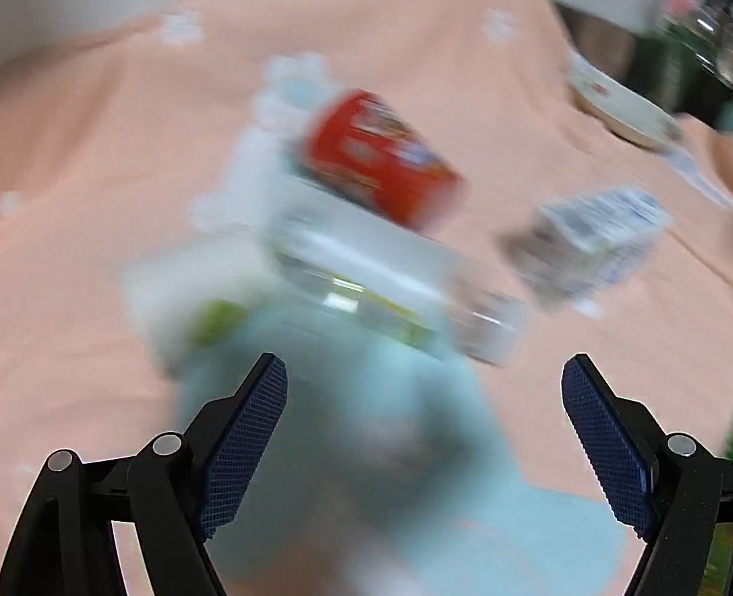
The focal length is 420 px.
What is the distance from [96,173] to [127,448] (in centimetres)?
24.2

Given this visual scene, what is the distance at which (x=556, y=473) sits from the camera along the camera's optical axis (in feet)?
0.65

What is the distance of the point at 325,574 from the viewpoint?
166mm

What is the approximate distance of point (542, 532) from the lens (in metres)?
0.18

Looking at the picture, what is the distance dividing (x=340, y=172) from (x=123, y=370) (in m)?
0.20

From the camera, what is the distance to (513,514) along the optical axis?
0.604ft

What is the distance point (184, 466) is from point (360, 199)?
0.815 feet

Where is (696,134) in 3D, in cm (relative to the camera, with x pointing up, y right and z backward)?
(23.3, 48.7, -43.8)

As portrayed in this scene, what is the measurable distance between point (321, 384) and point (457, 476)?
0.09m

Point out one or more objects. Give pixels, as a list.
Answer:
- clear plastic bottle (368,279)

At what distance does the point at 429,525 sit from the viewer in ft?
0.60

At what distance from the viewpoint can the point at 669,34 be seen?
1.444ft

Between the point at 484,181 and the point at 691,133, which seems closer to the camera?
the point at 484,181

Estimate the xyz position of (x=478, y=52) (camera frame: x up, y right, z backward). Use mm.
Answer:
(279, 122, -405)

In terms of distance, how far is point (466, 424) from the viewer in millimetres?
217

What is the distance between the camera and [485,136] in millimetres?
392

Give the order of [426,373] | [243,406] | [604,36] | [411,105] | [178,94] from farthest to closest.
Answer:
[604,36] → [411,105] → [178,94] → [426,373] → [243,406]

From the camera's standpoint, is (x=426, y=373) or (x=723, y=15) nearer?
(x=426, y=373)
